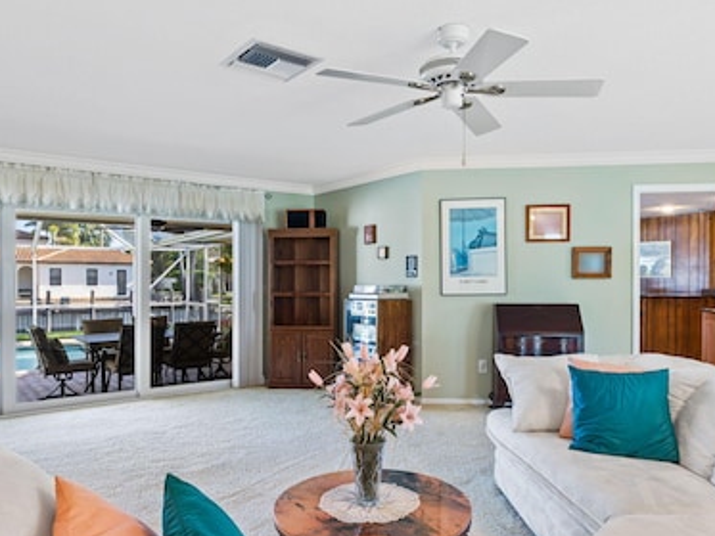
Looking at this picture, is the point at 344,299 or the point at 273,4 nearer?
the point at 273,4

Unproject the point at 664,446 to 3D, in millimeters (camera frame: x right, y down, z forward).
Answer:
(1354, 794, 2355)

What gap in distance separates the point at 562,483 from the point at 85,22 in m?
2.91

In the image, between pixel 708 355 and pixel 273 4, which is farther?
pixel 708 355

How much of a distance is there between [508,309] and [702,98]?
90.8 inches

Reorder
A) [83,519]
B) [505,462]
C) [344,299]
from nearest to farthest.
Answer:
[83,519], [505,462], [344,299]

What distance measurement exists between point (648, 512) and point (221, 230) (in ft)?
18.3

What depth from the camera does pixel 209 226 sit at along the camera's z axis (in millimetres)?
6630

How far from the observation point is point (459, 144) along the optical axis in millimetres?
4823

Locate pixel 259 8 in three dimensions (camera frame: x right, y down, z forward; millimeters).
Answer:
(-418, -1112, 2434)

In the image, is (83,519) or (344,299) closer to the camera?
(83,519)

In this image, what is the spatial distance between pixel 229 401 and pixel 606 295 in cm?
388

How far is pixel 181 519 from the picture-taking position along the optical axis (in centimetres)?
107

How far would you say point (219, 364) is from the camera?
6.69m

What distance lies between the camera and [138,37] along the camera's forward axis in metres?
2.72

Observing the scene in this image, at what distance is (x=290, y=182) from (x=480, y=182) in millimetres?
2322

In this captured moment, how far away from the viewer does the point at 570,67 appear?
10.0ft

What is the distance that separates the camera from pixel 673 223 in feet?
27.4

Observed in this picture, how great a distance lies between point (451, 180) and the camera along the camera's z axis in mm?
5398

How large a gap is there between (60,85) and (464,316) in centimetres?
381

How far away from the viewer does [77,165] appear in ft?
17.3

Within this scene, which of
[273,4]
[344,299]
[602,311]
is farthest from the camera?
[344,299]

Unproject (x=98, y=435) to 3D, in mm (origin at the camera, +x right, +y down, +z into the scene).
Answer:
(-2051, 1340, 4333)
